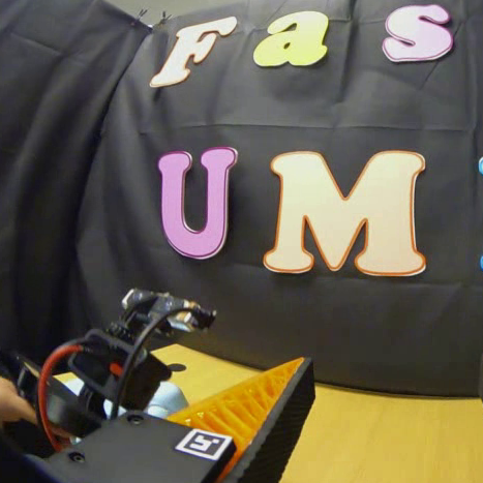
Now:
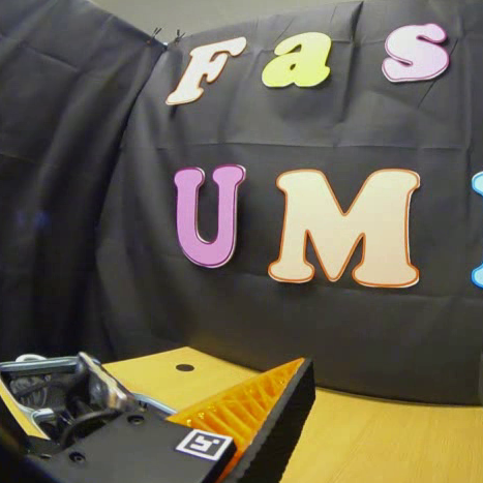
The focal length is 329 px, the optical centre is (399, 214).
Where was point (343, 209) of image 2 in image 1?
[344, 193]
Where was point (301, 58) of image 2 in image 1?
[296, 37]
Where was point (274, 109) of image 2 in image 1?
[267, 88]
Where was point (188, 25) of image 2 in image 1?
[175, 6]
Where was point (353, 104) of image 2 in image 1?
[352, 84]
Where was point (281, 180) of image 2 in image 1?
[276, 163]
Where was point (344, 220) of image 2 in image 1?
[345, 205]
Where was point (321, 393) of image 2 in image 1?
[321, 390]
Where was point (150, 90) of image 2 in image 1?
[133, 73]
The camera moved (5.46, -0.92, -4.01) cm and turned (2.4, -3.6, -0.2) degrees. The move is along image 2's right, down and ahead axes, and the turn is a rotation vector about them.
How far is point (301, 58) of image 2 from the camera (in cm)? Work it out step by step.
Same point in image 1: (296, 37)
Lens distortion: too large to triangulate
Depth ~ 88.1 cm
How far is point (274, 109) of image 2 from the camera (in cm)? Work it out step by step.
Same point in image 1: (267, 88)
Lens distortion: too large to triangulate
Depth ~ 85.4 cm
